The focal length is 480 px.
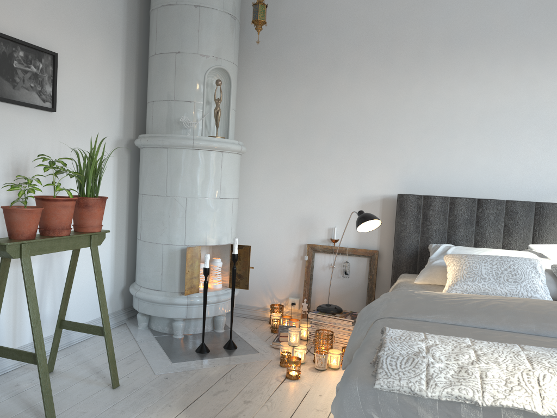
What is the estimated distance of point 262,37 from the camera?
3.69 meters

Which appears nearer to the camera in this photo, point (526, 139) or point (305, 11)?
point (526, 139)

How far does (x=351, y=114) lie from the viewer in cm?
350

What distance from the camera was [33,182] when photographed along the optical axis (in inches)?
106

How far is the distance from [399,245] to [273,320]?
103 centimetres

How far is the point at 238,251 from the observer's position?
338 cm

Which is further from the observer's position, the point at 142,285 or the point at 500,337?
the point at 142,285

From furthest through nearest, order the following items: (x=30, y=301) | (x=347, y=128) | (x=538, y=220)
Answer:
(x=347, y=128), (x=538, y=220), (x=30, y=301)

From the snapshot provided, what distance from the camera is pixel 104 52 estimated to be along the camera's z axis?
3147 millimetres

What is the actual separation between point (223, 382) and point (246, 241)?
56.2 inches

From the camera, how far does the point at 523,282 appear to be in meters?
2.42

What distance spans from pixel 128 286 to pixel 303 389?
168 centimetres

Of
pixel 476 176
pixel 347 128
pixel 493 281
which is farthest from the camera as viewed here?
pixel 347 128

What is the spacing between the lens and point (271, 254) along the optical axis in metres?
3.75

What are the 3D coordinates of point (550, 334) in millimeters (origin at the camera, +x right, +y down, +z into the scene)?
(1049, 452, 1862)

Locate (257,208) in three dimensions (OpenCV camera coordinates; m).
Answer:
(-0.17, -0.08, 3.77)

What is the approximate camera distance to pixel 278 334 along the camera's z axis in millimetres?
3228

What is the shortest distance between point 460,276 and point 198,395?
1471 millimetres

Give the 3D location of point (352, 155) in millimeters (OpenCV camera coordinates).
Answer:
(537, -451, 3515)

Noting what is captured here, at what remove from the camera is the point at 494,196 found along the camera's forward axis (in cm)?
323

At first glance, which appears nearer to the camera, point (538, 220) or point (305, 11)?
point (538, 220)

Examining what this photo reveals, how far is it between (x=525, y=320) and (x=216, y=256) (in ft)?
7.00

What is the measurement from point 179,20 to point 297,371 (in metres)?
2.29
